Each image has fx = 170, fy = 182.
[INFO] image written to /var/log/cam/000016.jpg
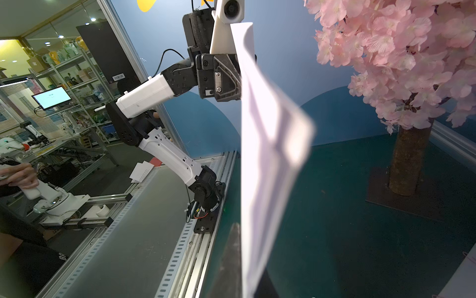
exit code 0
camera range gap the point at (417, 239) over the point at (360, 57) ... 75 millimeters
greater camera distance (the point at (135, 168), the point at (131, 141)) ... The point at (135, 168)
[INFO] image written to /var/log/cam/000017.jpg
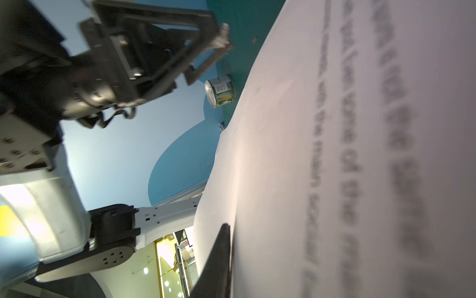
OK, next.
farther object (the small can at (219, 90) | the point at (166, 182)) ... The point at (166, 182)
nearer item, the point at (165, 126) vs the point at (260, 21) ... The point at (260, 21)
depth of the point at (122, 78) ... 128 millimeters
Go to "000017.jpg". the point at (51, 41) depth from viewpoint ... 136 millimeters
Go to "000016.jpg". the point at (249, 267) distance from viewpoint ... 70 millimeters
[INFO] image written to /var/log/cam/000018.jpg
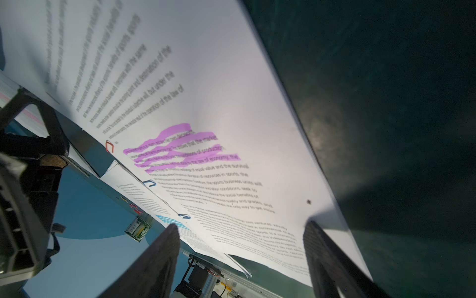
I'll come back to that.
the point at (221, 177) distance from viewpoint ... 104 millimeters
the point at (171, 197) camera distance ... 204 millimeters
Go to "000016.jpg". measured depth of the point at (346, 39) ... 298 millimeters
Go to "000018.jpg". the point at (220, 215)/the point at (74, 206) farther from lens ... The point at (74, 206)
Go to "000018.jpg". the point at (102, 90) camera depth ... 97 millimeters
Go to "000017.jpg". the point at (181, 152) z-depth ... 724 millimeters
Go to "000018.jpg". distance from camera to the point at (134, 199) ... 358 millimeters
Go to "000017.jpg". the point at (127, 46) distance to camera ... 123 millimeters
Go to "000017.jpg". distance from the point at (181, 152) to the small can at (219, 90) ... 380 millimeters
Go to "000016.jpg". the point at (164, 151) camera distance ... 503 millimeters
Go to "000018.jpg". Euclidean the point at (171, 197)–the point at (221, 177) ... 131 millimeters
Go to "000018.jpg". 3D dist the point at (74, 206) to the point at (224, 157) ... 945 millimeters
